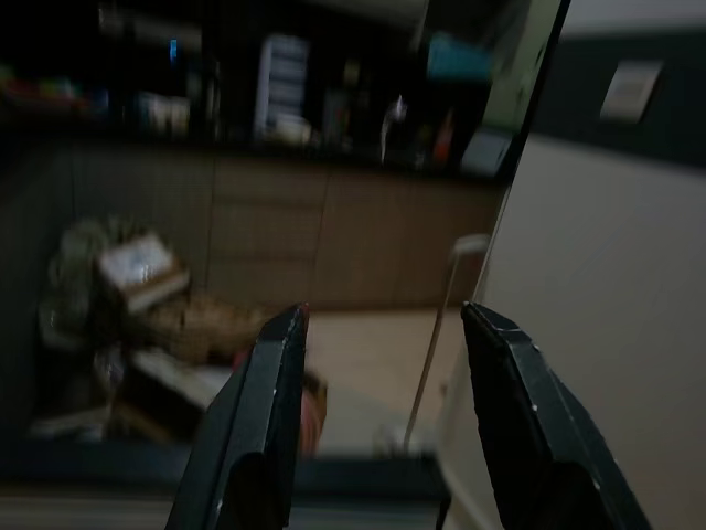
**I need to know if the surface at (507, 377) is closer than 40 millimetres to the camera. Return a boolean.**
false

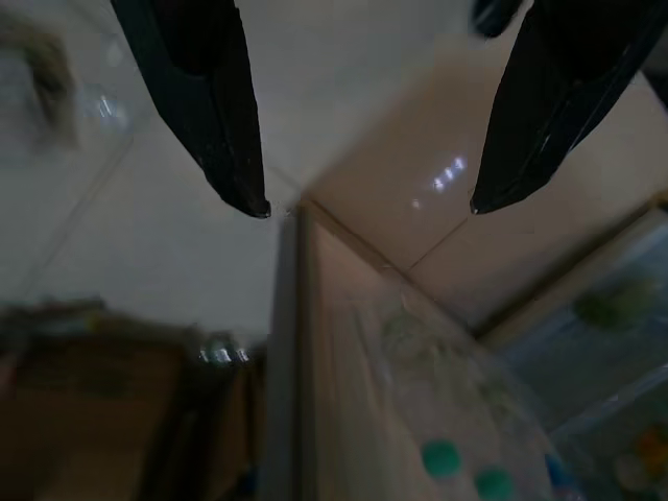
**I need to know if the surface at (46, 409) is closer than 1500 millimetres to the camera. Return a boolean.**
true

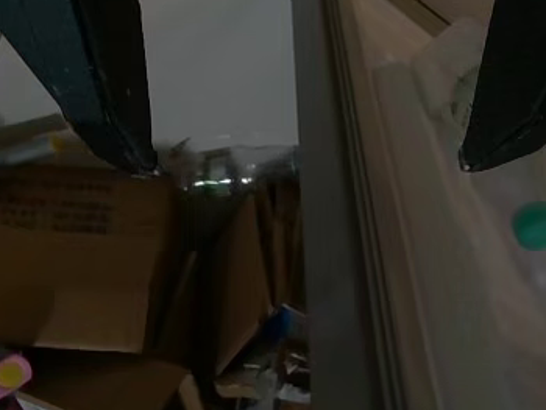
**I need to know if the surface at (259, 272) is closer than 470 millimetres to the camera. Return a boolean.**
false

